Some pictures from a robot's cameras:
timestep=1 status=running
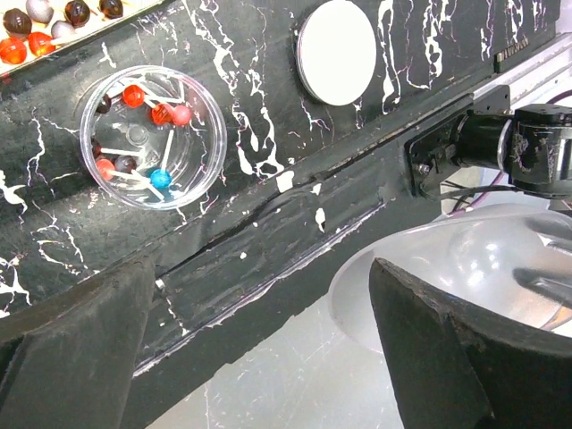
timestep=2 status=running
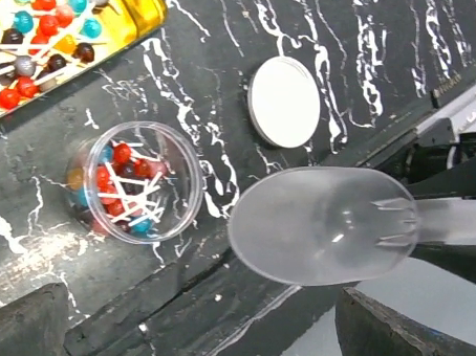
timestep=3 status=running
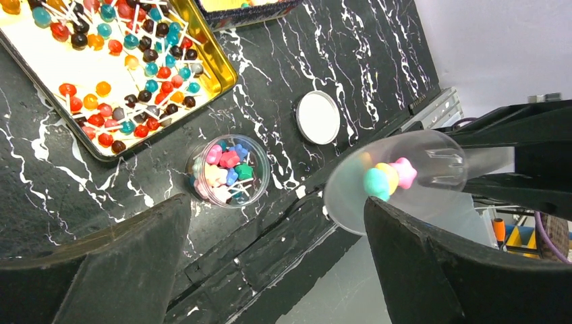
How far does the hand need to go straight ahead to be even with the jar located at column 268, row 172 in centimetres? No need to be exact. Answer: ~13 cm.
